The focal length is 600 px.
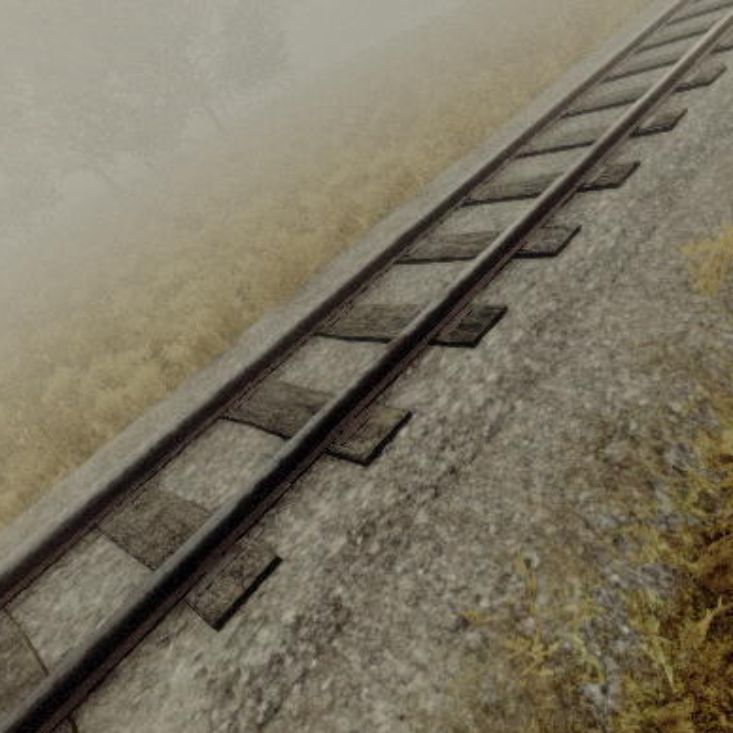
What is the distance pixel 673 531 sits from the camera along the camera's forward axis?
283 centimetres

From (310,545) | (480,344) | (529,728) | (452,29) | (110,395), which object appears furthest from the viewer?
(452,29)

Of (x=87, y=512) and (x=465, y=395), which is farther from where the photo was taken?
(x=87, y=512)

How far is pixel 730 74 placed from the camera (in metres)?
6.51

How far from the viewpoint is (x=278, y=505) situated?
3990 mm

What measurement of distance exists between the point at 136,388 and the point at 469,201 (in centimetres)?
458

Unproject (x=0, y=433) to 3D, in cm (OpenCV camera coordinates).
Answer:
(-462, 87, 848)

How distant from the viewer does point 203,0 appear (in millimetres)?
31177

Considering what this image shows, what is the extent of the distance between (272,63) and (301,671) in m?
34.2

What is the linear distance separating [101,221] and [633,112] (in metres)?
23.3

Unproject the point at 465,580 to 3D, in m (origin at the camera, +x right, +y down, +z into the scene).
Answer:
(0.51, 1.07, 2.96)

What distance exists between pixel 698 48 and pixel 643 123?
1866mm

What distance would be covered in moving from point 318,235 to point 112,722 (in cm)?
695

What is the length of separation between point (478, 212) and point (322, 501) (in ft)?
13.5

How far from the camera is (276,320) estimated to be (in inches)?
286

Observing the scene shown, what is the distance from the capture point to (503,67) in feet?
49.9

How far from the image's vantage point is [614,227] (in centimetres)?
493

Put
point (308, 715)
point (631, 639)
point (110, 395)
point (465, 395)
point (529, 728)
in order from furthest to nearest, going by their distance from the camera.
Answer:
point (110, 395) → point (465, 395) → point (308, 715) → point (631, 639) → point (529, 728)

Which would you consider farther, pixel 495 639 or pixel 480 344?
pixel 480 344

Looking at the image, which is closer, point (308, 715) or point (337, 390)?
point (308, 715)

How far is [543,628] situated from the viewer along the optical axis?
262cm

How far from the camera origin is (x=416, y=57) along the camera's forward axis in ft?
83.3
